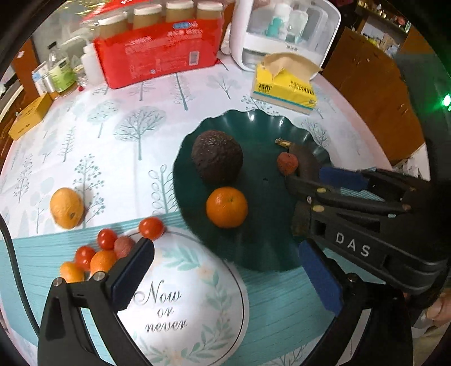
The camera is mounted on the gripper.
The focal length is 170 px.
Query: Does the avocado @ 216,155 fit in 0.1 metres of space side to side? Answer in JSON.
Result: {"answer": true}
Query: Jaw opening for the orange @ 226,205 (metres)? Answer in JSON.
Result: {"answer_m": 0.042}
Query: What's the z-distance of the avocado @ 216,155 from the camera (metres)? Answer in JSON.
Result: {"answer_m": 0.179}
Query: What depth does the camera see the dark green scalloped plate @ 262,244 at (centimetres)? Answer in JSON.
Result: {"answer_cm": 18.5}
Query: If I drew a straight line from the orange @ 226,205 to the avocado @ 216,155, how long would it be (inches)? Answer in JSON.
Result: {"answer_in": 2.1}
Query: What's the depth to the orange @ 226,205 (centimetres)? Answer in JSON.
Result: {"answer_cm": 17.1}
